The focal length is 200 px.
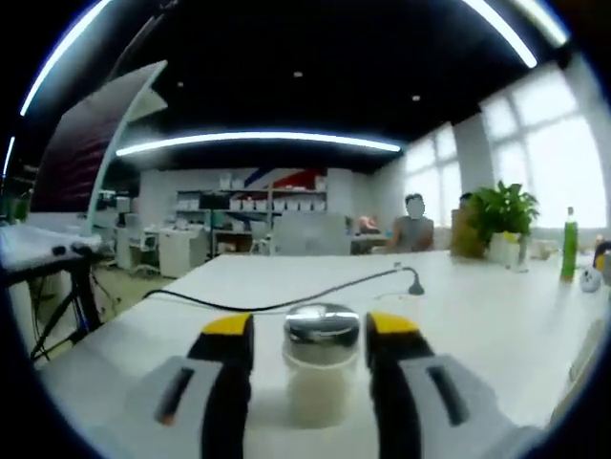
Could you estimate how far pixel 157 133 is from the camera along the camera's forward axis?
267.7 cm

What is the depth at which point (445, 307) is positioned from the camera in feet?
0.925

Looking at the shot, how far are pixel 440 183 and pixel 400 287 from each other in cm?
330.3

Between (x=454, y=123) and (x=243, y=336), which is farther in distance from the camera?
(x=454, y=123)

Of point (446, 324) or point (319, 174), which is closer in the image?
point (446, 324)

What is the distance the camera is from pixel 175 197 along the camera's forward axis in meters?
4.592

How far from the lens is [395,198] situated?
4.458 meters

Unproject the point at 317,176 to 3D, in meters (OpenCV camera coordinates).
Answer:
(0.166, -1.368, 5.284)

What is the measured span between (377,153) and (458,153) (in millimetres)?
2717

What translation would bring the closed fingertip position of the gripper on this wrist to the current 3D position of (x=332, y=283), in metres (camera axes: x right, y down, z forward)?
(0.056, 0.092, 0.363)

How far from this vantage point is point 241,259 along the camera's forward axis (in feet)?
2.558

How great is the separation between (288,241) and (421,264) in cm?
89.7

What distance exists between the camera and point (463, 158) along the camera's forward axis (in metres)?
2.246

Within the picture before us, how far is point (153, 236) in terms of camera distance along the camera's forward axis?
2514 mm

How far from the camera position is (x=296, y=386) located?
0.305ft

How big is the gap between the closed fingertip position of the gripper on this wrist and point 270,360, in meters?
0.109

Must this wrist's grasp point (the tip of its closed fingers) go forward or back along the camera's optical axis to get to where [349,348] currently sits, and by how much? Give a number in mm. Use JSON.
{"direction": "back", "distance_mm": 32}

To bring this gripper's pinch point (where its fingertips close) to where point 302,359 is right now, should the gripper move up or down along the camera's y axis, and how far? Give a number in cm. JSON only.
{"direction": "down", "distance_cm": 2.0}

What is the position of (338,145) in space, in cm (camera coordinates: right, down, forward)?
(66.0, -197.1, 453.9)

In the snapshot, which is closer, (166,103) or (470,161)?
(166,103)

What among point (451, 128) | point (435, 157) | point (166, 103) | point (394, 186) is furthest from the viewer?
point (394, 186)

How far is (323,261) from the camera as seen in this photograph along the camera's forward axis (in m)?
0.805

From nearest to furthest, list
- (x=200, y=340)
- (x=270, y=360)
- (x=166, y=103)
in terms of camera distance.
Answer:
(x=200, y=340)
(x=270, y=360)
(x=166, y=103)

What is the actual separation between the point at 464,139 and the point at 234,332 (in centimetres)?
343.7

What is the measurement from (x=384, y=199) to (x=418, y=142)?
1.945 m

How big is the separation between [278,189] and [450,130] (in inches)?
162.92

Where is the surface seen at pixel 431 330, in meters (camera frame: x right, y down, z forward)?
(0.170, 0.145, 0.215)
